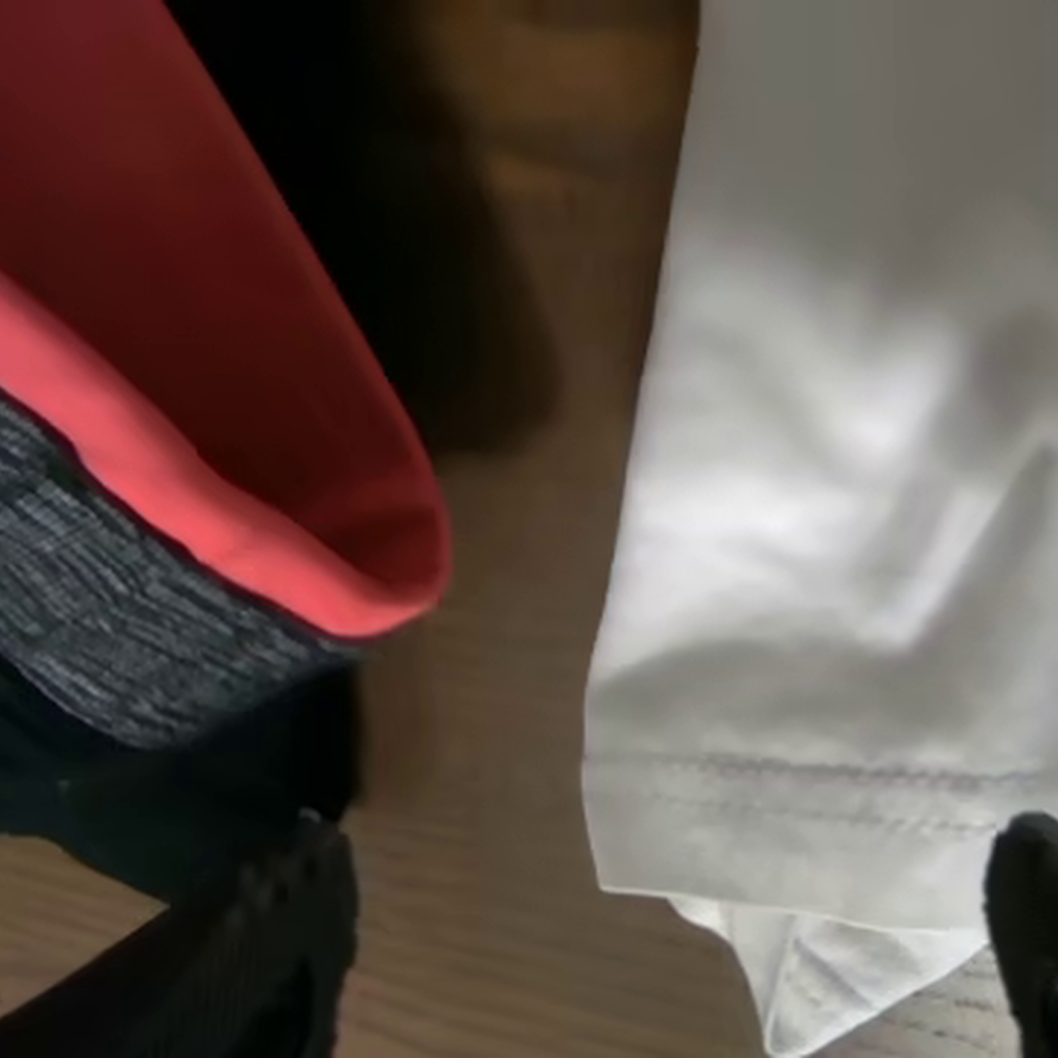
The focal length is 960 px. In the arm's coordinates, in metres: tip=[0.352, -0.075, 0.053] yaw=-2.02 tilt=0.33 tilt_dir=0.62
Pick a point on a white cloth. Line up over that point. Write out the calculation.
White cloth: at (906, 656)
Spot straight below the gripper: (781, 637)
Offset right in the image ≈ 0.019 m
Offset up in the image ≈ -0.001 m
Image right, in the arm's axes = (cos(yaw), sin(yaw)) = (cos(-2.02), sin(-2.02)) = (-0.434, -0.901)
Image up, in the arm's axes = (-sin(yaw), cos(yaw)) = (0.901, -0.434)
Move = offset right · image right + offset up · image up = 0.019 · (-0.434, -0.901) + (-0.001) · (0.901, -0.434) = (-0.009, -0.017) m
Goal = tip + move = (0.352, -0.075) + (-0.009, -0.017) = (0.343, -0.092) m
Length of the move = √((-0.009)² + (-0.017)²) = 0.019 m
Lined up before the move (within 0.02 m)? 0.019 < 0.02, so yes
